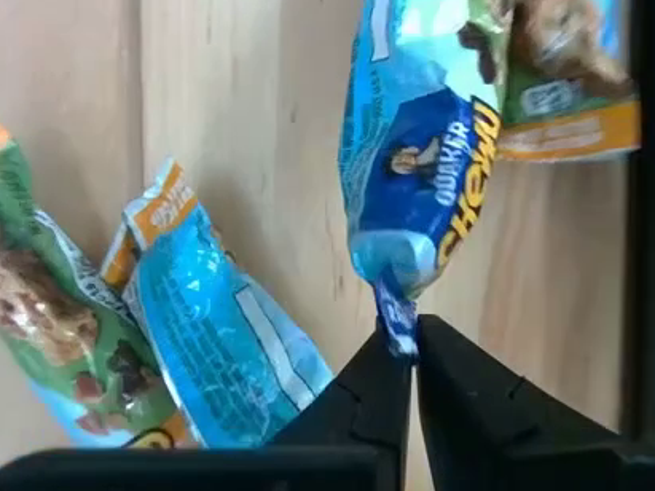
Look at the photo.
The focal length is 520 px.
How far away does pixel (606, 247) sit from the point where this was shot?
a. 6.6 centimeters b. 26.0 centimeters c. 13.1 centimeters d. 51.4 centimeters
c
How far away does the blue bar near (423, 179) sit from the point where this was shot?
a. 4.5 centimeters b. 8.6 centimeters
b
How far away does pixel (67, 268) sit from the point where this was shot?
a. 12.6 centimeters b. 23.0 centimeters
a
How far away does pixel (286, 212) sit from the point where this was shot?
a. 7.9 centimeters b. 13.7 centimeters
b
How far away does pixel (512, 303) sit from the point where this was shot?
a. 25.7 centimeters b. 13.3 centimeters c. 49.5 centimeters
b
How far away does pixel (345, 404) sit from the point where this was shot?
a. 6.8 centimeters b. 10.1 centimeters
a
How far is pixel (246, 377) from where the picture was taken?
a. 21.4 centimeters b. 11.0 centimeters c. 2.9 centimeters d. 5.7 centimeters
b
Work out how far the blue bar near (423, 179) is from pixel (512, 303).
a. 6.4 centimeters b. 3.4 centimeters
a
